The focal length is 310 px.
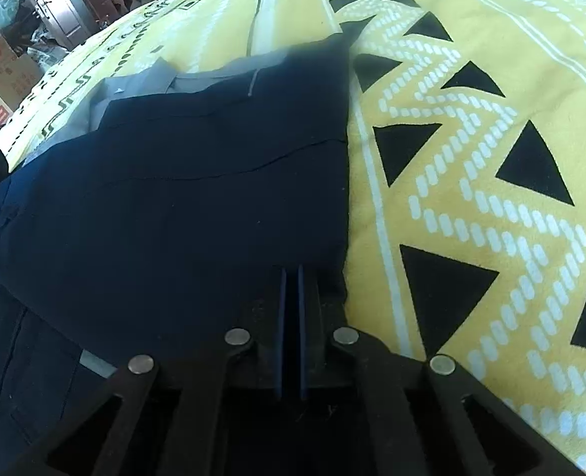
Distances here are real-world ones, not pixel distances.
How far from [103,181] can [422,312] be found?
0.203 metres

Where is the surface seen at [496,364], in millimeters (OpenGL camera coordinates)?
(62, -41, -75)

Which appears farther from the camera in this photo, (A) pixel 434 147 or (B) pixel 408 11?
(B) pixel 408 11

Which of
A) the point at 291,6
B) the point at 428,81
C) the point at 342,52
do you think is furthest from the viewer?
the point at 291,6

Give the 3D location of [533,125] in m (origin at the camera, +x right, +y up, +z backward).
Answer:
(0.116, 0.050, -0.107)

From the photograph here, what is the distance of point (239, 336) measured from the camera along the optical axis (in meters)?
0.081

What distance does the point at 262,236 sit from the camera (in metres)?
0.129

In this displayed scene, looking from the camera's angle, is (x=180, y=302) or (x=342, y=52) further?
(x=342, y=52)

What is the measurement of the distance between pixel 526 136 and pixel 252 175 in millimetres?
134

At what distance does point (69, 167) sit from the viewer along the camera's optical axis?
0.211 m

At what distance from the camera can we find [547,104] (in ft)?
0.356

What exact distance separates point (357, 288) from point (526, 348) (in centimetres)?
6.4

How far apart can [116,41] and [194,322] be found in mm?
813

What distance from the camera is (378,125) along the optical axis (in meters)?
0.143

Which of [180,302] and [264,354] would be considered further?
[180,302]

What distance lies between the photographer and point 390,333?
0.094 m

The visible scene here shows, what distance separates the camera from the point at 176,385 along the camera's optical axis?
6.5 centimetres

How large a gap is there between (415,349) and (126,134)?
232mm

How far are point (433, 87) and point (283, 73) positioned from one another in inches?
3.95

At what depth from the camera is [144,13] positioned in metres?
0.673

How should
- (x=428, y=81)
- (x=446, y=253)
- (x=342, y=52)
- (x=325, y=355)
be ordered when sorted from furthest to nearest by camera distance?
(x=342, y=52)
(x=428, y=81)
(x=446, y=253)
(x=325, y=355)

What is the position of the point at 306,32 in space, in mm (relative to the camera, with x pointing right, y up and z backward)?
(12, 182, -231)

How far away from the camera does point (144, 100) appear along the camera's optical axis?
222 millimetres
